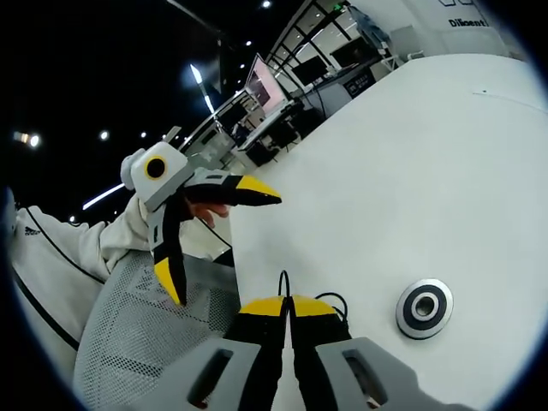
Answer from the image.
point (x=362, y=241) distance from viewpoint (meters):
0.169
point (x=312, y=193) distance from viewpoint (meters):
0.297
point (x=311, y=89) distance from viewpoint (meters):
2.062
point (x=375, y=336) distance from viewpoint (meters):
0.097
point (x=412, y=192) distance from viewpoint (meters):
0.160
